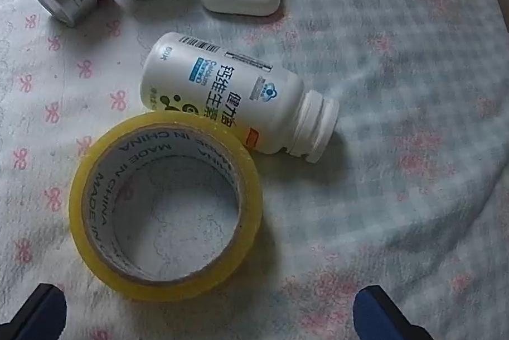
If you stood beside the camera facing the same way as the lens, which side is the yellow tape roll on, left or right?

left

Would panning the wrist camera slightly left bring the yellow tape roll nearer the image centre?

yes

